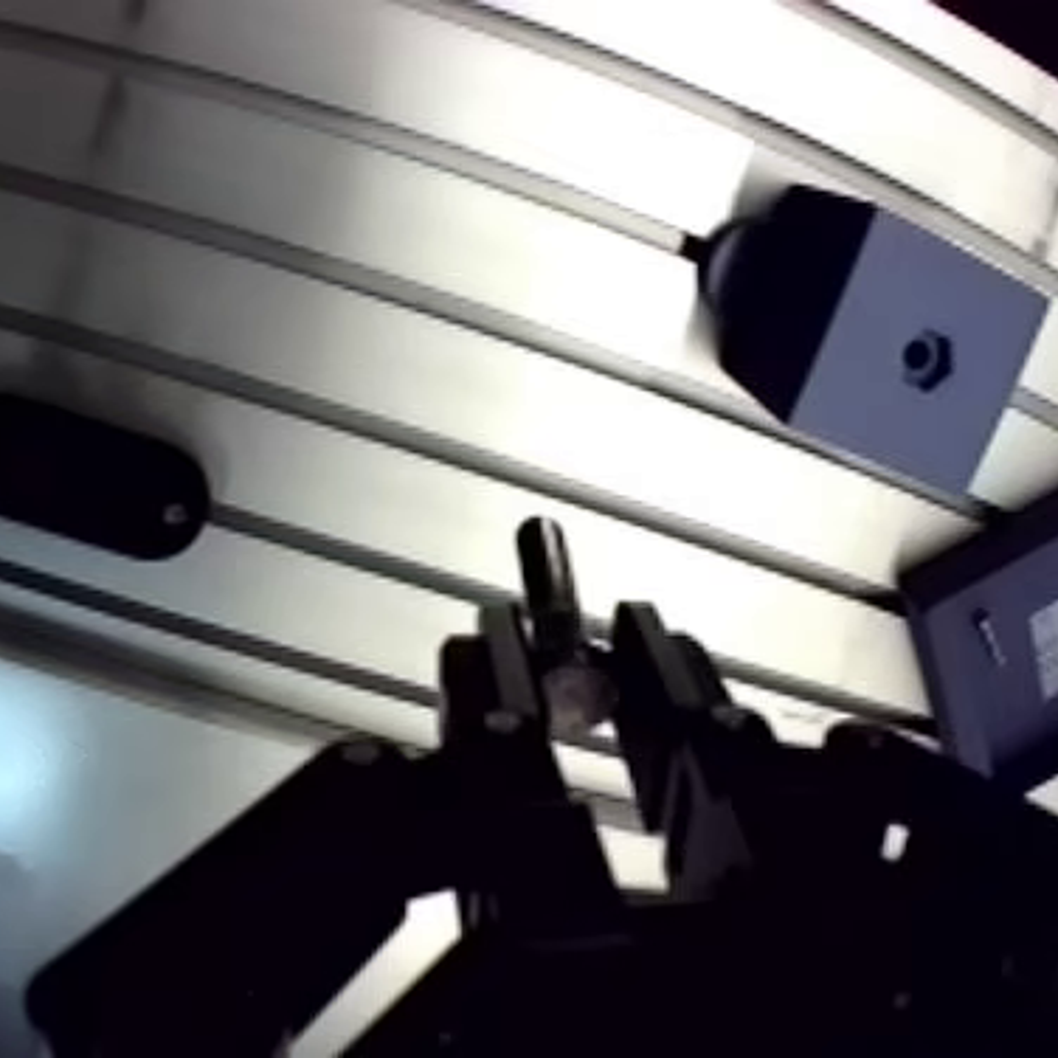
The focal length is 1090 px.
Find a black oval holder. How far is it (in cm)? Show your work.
Pixel: (71, 476)
Opposite edges: (56, 534), (92, 421)
Size in the image = sqrt((92 - 56)**2 + (534 - 421)**2) = 119 px
True size ~ 4.3 cm
Distance from the camera = focal length * true size / size in the image = 1090 * 4.3 / 119 = 39.4 cm
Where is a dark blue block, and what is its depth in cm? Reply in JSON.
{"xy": [879, 327], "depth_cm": 29.9}
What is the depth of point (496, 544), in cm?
40.5
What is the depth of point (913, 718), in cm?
44.3
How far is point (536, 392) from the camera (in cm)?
38.1
